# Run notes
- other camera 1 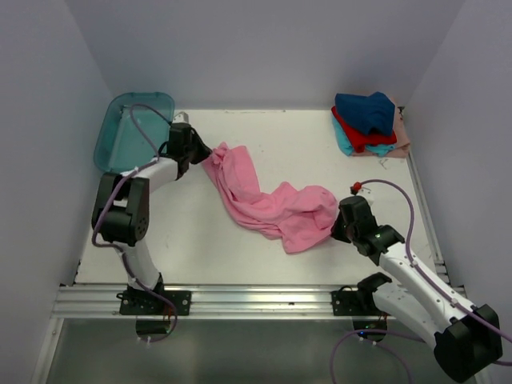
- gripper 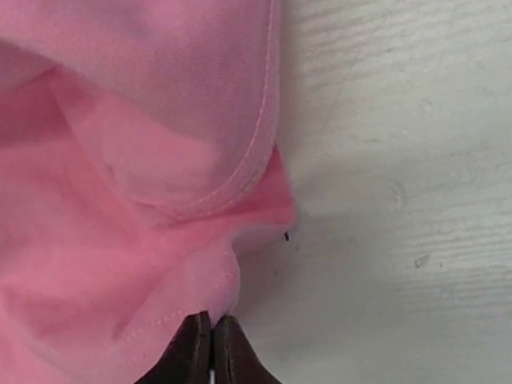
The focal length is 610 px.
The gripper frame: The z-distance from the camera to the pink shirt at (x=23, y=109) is 19cm.
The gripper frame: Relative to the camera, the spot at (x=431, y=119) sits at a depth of 19cm.
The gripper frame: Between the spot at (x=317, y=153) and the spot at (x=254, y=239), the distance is 3cm.
